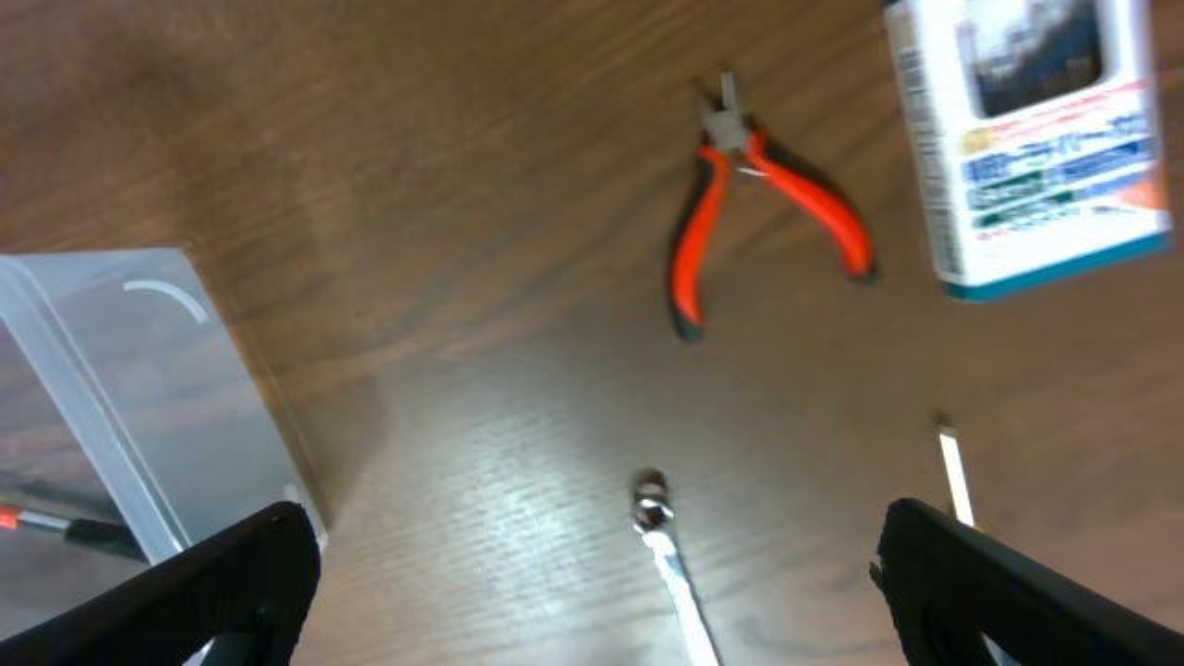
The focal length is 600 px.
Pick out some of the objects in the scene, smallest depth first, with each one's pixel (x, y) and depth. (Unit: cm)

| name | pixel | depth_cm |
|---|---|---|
| white blue box | [1035, 124] | 22.5 |
| red pliers | [729, 134] | 24.2 |
| clear plastic container | [124, 389] | 29.1 |
| silver metal wrench | [652, 511] | 29.2 |
| black orange tool | [113, 539] | 30.5 |

